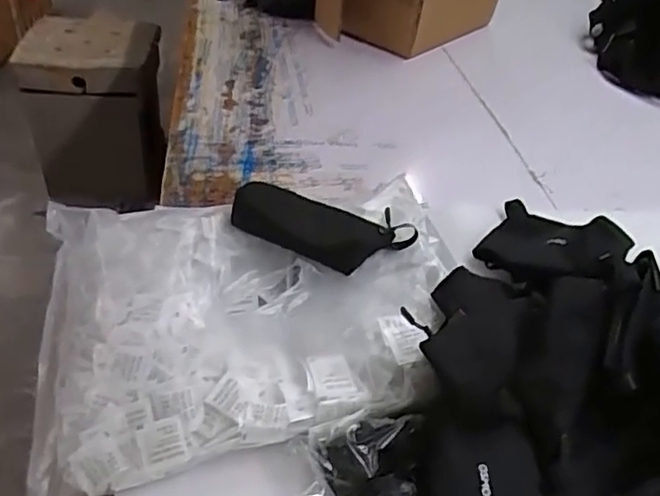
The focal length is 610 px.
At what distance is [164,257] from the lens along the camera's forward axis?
66.5cm

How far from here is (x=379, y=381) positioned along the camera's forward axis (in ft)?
1.912

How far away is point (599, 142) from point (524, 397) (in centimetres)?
116.7

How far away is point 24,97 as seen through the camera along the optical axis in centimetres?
203.2

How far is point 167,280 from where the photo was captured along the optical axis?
2.096ft

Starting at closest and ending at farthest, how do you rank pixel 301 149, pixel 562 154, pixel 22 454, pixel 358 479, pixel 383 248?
pixel 358 479
pixel 383 248
pixel 301 149
pixel 22 454
pixel 562 154

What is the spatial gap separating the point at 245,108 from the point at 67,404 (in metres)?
0.720

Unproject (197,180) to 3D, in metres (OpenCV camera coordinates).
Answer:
(-0.202, -0.102, 0.936)

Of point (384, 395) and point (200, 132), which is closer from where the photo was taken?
point (384, 395)

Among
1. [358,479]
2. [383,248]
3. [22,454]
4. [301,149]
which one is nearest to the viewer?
[358,479]

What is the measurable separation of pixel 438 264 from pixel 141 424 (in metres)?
0.359

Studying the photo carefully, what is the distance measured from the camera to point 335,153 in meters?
1.063

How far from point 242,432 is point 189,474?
0.197ft

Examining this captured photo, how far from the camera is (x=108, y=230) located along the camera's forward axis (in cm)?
69.8

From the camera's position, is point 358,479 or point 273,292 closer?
point 358,479

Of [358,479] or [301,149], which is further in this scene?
[301,149]

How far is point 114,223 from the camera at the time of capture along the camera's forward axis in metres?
0.719

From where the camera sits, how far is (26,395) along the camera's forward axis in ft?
4.733

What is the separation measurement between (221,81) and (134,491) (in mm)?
911

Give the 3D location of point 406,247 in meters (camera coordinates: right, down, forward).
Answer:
(0.092, 0.000, 0.736)

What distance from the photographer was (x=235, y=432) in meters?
0.540

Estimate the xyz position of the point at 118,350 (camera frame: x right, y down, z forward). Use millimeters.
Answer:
(-197, 96, 570)

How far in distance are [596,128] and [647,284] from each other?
954 mm
